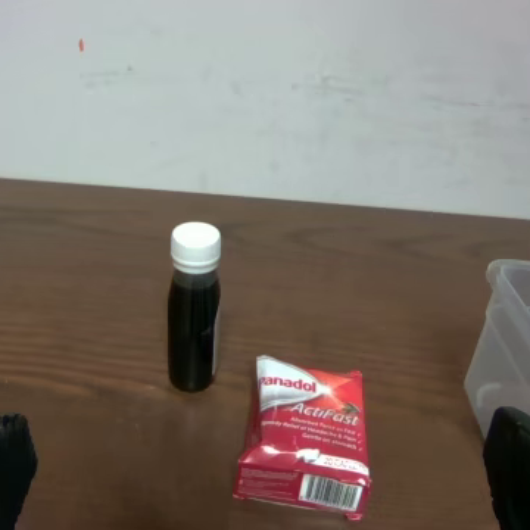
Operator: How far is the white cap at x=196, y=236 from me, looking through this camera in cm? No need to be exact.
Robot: roughly 28 cm
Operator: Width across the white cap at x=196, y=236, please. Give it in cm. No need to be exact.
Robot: roughly 3 cm
